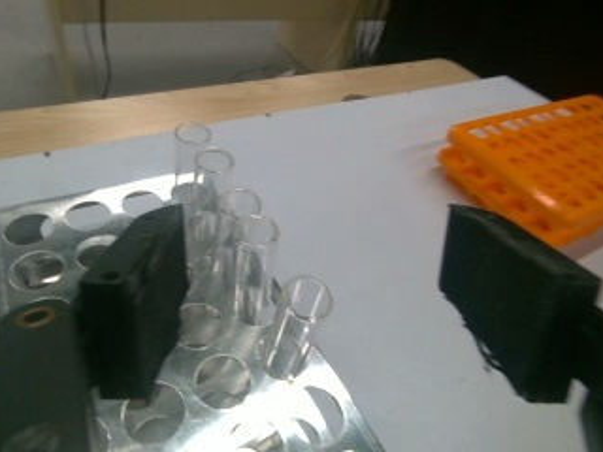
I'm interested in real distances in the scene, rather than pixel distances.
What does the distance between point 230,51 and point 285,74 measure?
334mm

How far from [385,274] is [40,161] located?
0.264 m

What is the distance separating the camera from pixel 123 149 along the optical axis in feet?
1.044

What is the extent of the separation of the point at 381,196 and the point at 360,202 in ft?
0.073

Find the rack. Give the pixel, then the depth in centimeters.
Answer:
[16, 234], 15.8 centimeters

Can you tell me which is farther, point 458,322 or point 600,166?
point 600,166

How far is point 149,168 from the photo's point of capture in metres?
0.309

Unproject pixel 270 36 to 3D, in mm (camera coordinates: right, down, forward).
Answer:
(-172, -1035, 2215)

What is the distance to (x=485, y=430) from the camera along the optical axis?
221 millimetres

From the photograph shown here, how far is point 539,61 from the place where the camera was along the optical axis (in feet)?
3.574

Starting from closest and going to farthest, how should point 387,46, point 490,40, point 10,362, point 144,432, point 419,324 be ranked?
point 10,362
point 144,432
point 419,324
point 490,40
point 387,46

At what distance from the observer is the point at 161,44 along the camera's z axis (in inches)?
75.66

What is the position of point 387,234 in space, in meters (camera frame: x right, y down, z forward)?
(0.064, 0.006, 0.314)

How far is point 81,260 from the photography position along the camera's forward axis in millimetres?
155

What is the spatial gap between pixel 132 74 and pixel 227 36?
675mm

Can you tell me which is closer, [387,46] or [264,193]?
[264,193]

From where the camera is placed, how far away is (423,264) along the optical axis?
29.9 centimetres

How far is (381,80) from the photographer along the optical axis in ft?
1.823
